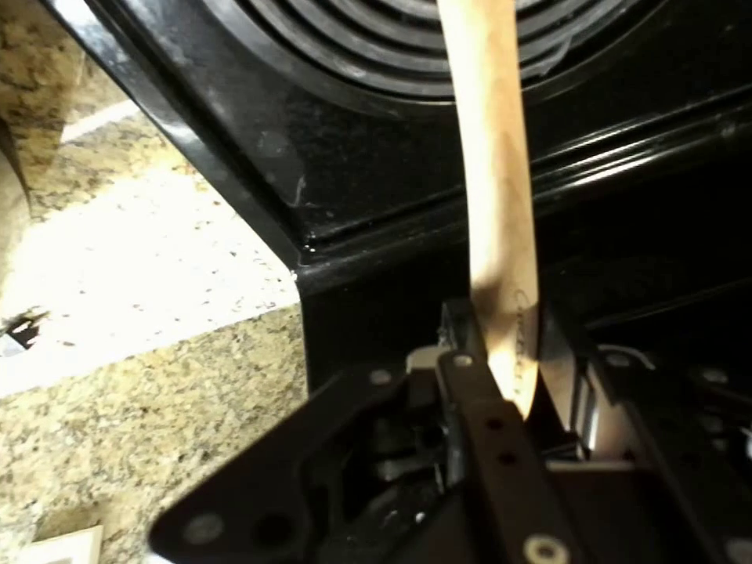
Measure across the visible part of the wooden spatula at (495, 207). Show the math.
True span ≈ 1.8 cm
Edges: (468, 210), (532, 204)
Span in the image = √((532 − 468)² + (210 − 204)²) = 64 px
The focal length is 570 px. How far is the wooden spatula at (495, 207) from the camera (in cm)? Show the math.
Distance = focal length × true span / span in the image = 570 × 1.8 / 64 = 16.0 cm
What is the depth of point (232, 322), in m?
0.497
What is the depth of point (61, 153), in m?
0.334
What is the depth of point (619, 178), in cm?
31.0
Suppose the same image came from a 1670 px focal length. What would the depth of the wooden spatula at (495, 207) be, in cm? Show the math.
Distance = focal length × true span / span in the image = 1670 × 1.8 / 64 = 47.0 cm
